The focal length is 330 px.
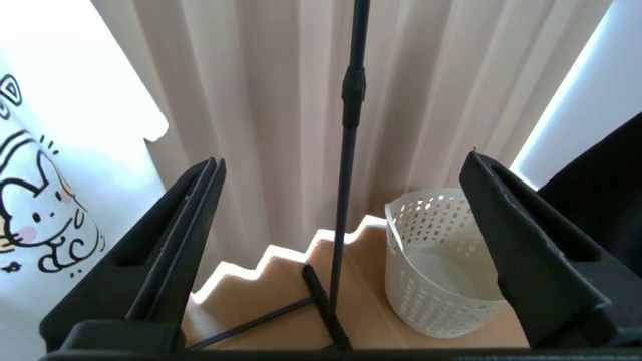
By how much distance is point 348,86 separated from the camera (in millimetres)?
461

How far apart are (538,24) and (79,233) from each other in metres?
1.220

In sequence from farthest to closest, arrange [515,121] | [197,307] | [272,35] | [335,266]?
[515,121]
[197,307]
[335,266]
[272,35]

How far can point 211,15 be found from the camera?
0.579 metres

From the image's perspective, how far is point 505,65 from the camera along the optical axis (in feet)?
3.340

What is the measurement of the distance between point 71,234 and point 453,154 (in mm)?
1178

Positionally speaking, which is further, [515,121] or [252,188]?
[515,121]

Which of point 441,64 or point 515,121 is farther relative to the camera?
point 515,121

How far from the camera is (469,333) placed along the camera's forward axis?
3.325 feet

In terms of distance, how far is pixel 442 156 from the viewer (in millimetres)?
1218

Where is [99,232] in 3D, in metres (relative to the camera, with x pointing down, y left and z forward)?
(0.081, 0.329, 0.492)

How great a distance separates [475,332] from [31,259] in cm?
111.4

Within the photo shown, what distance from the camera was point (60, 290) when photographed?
44.1cm

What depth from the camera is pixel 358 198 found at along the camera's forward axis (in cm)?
115.5

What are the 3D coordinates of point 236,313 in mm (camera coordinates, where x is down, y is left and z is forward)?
(434, 263, 1057)

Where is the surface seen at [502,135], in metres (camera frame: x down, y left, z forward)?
(-0.170, -0.729, 1.298)

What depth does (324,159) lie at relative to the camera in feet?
3.365

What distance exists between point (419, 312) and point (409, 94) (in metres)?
0.610

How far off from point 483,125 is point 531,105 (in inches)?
8.80

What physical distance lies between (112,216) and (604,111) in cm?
143.9

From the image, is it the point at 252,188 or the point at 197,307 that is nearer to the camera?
the point at 252,188

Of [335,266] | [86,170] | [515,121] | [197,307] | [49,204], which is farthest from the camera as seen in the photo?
[515,121]

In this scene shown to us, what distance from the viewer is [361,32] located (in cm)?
41.1
